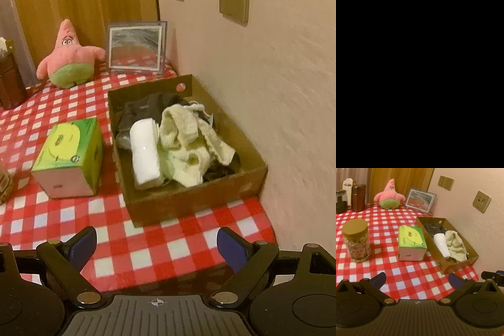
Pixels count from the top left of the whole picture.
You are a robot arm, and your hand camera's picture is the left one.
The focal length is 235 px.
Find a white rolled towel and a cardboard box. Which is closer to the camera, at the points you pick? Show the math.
White rolled towel: at (144, 152), depth ≈ 38.6 cm
Cardboard box: at (198, 201), depth ≈ 33.5 cm
Compare the depths: 33.5 < 38.6
Closer to the camera: cardboard box
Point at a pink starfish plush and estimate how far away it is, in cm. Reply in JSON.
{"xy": [68, 56], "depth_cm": 64.3}
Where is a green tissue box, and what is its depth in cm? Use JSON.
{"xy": [70, 155], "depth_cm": 35.6}
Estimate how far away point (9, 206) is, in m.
0.409
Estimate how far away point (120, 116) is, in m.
0.543
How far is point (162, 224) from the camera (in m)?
0.352
